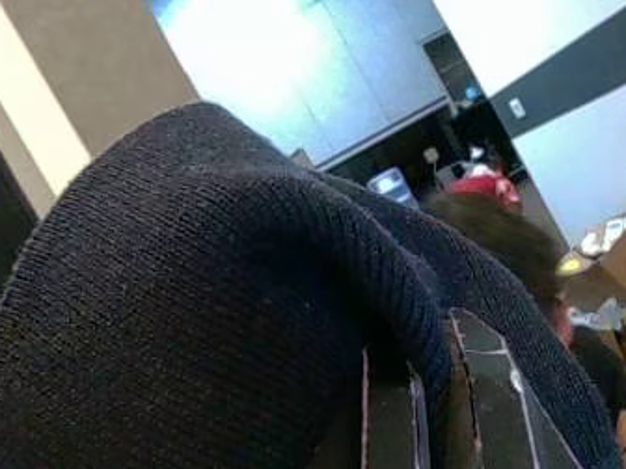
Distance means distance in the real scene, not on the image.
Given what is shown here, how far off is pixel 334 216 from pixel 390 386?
0.021 meters

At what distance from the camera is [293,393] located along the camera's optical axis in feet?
0.297

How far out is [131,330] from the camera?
9.1 centimetres

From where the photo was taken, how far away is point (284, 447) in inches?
3.49

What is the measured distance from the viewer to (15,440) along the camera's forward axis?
90 millimetres

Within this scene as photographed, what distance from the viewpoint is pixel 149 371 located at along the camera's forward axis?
9.0cm

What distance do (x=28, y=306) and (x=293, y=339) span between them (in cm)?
3.2

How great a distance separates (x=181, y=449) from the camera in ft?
0.289

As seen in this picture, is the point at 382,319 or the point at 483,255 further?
the point at 483,255

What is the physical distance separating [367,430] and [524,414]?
17mm

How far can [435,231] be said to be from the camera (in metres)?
0.128

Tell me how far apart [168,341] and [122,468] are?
15 mm

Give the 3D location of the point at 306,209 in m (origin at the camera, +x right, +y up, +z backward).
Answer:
(-0.001, 0.003, -0.092)

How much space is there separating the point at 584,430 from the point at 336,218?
5.6cm

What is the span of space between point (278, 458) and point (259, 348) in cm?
1.3

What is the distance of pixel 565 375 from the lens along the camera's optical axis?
12.1 cm

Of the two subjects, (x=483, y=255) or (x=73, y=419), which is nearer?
(x=73, y=419)

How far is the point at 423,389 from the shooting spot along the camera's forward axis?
0.087 m

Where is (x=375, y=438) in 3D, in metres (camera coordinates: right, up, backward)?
(0.007, -0.021, -0.078)

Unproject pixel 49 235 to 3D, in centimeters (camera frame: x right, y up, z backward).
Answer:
(-3.3, 0.0, -9.8)
